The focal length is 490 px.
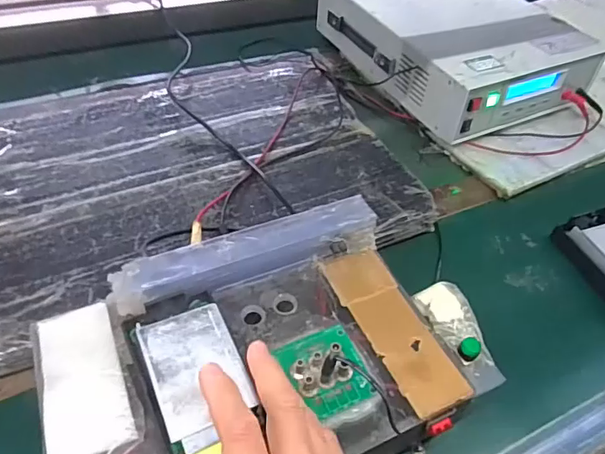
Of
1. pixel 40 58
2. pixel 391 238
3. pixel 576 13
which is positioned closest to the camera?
pixel 391 238

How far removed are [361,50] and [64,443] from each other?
672 mm

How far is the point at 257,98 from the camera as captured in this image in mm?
725

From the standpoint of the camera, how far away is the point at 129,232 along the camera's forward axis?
1.754 feet

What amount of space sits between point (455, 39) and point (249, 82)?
1.018ft

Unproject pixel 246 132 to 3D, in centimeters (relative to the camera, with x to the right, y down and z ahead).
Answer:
(-7.4, -12.8, 66.6)

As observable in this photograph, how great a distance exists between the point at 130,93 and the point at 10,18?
23.7 centimetres

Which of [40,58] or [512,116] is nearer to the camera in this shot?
[512,116]

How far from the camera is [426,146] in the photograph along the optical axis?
2.327 ft

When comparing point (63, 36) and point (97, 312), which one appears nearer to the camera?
point (97, 312)

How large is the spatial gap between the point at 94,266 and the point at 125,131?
231mm

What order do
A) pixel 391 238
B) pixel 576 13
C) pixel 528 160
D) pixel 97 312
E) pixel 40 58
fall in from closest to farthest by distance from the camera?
pixel 97 312
pixel 391 238
pixel 528 160
pixel 40 58
pixel 576 13

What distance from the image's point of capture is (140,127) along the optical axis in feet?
2.176

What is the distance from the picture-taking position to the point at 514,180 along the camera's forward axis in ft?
2.058

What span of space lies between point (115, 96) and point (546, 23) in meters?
0.660

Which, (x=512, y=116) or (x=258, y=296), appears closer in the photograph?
(x=258, y=296)

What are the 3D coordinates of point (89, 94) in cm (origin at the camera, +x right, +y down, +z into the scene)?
(-31.0, -19.3, 73.6)

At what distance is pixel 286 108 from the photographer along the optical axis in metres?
0.705

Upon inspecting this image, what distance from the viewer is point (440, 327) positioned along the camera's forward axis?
40.8 cm

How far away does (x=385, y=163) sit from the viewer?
632 millimetres

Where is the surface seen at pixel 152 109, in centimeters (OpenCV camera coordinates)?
(-20.6, -16.2, 68.9)

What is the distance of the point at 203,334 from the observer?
358mm

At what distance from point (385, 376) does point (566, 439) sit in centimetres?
17.9
